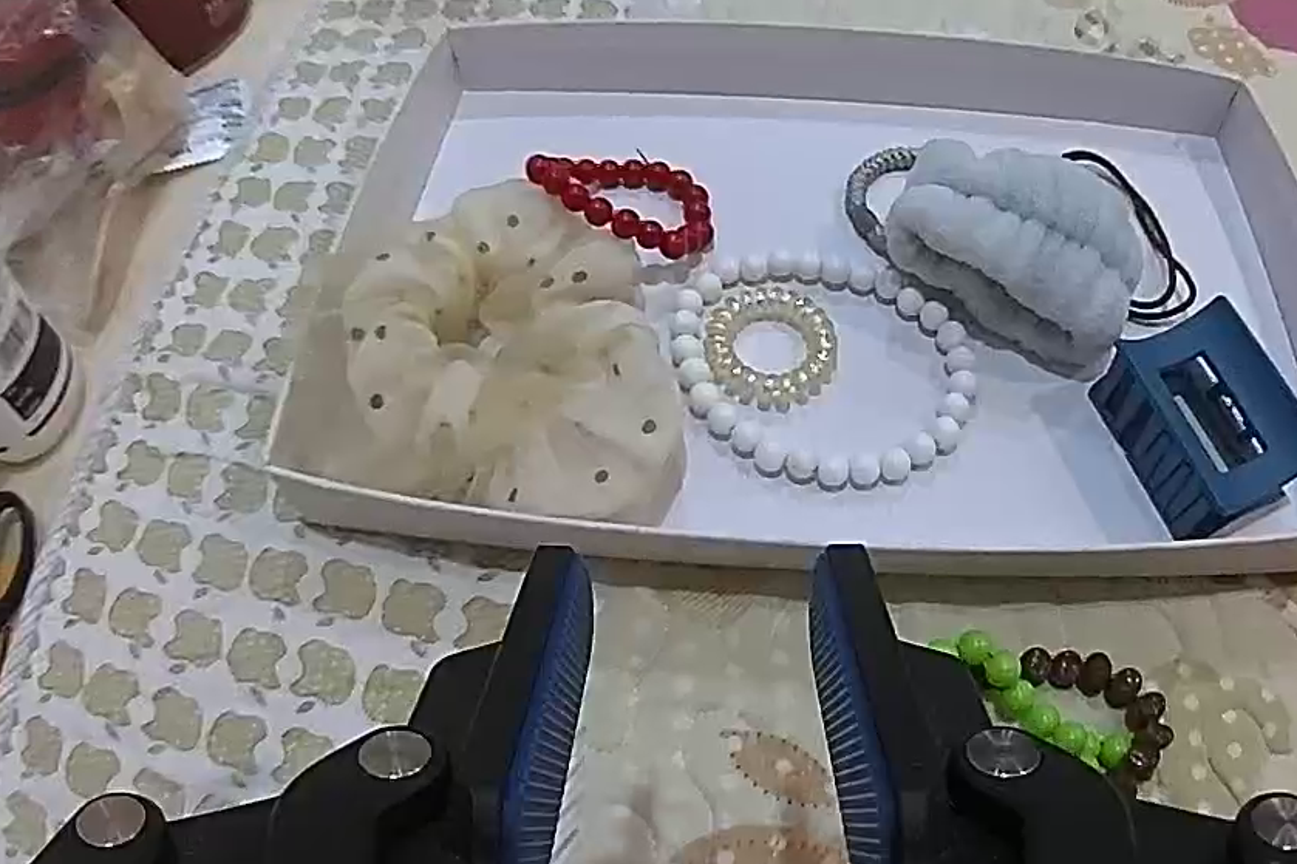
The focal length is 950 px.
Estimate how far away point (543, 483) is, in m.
0.251
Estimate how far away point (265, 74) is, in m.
0.414
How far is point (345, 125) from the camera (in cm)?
38.2
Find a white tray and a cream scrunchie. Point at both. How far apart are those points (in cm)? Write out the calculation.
White tray: pixel (767, 112), depth ≈ 37.5 cm
Cream scrunchie: pixel (501, 348), depth ≈ 27.3 cm
Difference across the image ≈ 12.6 cm
Depth difference = 37.5 − 27.3 = 10.2 cm
Distance = √(difference across the image² + depth difference²) = √(12.6² + 10.2²) = 16.2 cm
